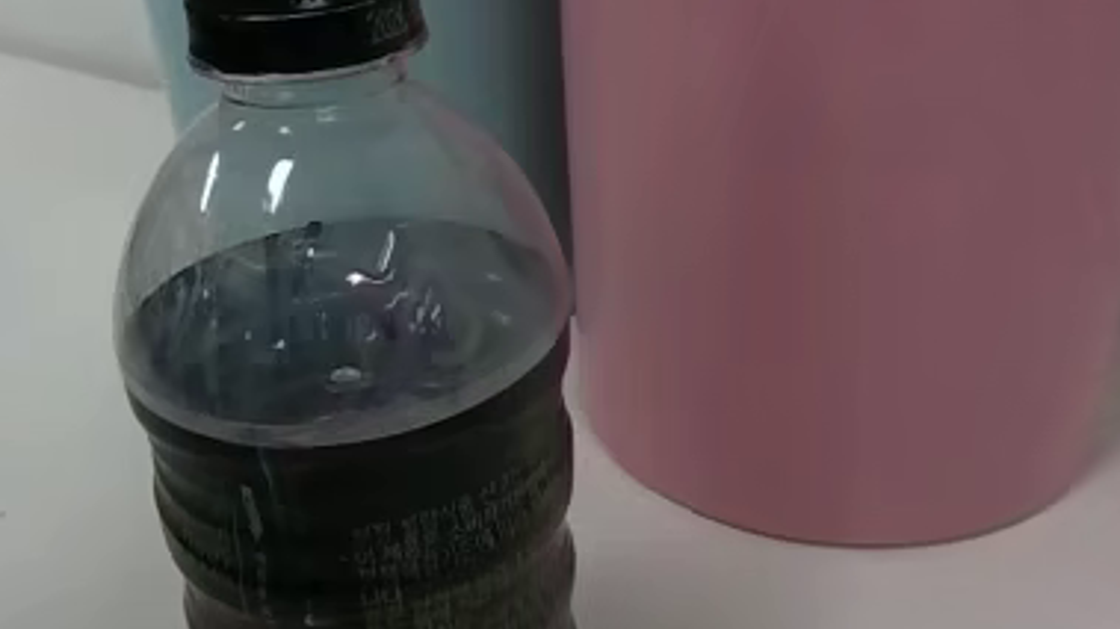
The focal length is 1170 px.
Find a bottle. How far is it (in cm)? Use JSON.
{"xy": [344, 352], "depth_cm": 15.2}
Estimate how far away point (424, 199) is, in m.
0.16
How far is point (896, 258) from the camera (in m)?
0.26
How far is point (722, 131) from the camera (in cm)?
25.9
